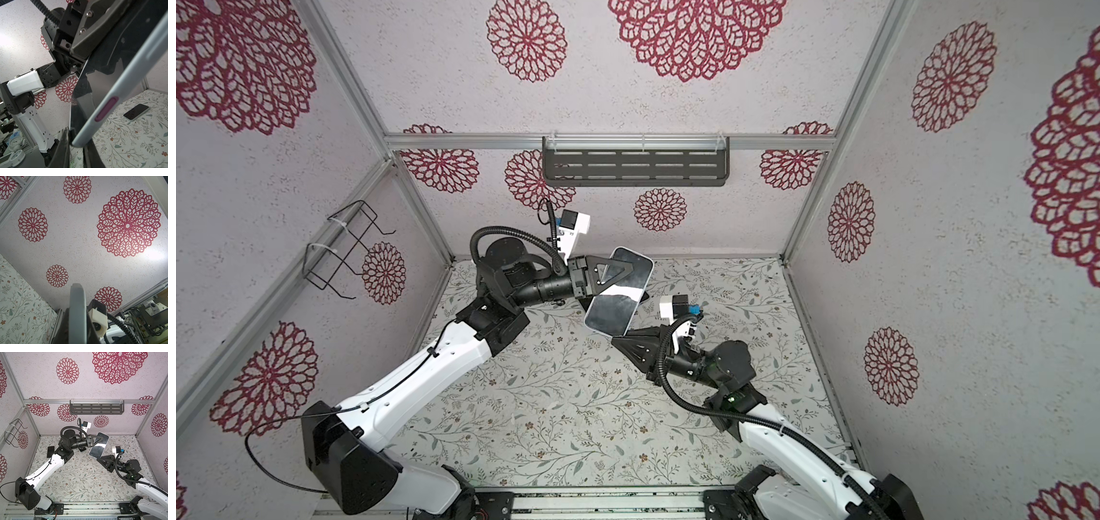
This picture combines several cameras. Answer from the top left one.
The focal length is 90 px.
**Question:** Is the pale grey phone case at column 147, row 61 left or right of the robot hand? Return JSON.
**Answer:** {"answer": "right"}

